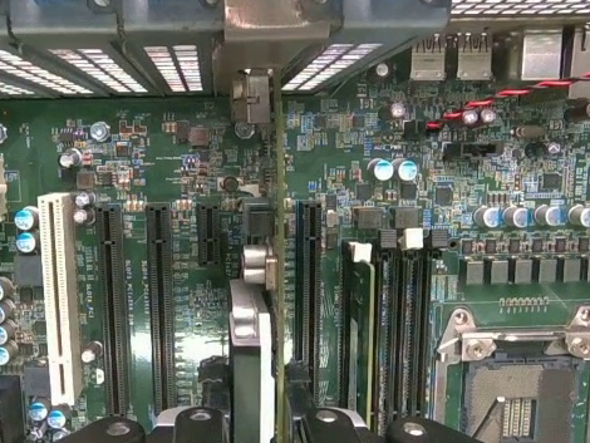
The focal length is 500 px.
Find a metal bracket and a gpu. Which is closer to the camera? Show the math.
Metal bracket: at (273, 16), depth ≈ 9.1 cm
Gpu: at (251, 348), depth ≈ 13.3 cm
Compare the depths: 9.1 < 13.3
Answer: metal bracket
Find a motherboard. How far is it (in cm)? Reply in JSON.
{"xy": [166, 160], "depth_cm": 20.3}
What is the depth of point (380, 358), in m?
0.214
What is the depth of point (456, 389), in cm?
21.7
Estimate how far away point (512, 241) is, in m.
0.209
